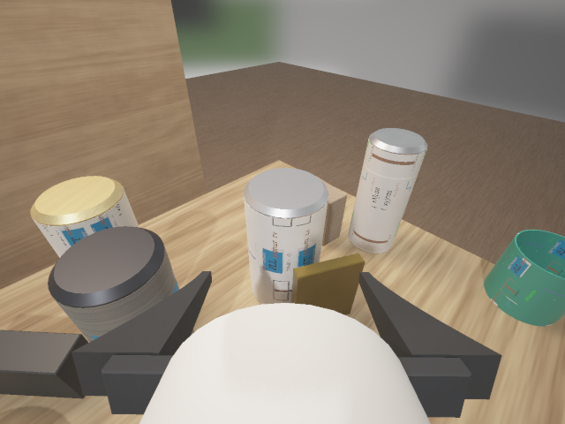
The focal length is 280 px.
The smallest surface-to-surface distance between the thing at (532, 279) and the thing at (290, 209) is 0.17 m.
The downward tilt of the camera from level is 38 degrees.
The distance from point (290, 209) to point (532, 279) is 0.22 m.
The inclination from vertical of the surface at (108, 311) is 0 degrees.
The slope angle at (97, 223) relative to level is 90 degrees.
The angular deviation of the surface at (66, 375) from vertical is 0 degrees.
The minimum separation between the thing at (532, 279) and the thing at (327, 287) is 0.15 m.
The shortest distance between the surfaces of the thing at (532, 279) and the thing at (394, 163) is 0.10 m.
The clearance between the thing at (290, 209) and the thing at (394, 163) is 0.07 m.
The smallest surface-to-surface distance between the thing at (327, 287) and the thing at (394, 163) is 0.08 m.
